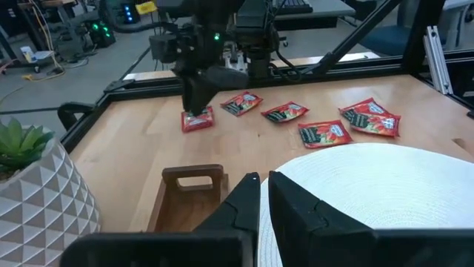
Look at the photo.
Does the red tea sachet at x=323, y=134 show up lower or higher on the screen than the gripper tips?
Higher.
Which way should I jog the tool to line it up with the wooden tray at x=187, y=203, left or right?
Left.
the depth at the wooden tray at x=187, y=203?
12.1 in.
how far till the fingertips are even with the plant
3.9 in.
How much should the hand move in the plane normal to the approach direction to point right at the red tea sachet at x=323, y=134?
Right by 5.0 in / down by 3.0 in.
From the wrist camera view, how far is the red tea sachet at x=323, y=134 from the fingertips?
12.3 in.
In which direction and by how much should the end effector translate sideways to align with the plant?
Left by 8.0 in.
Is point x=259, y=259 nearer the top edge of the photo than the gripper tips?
No.
